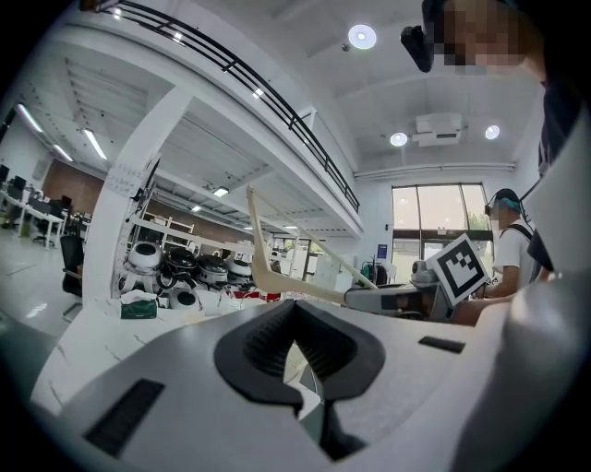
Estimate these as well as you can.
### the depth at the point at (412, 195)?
3.94 m

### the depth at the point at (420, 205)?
3.71 m

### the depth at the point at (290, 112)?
2.02 m

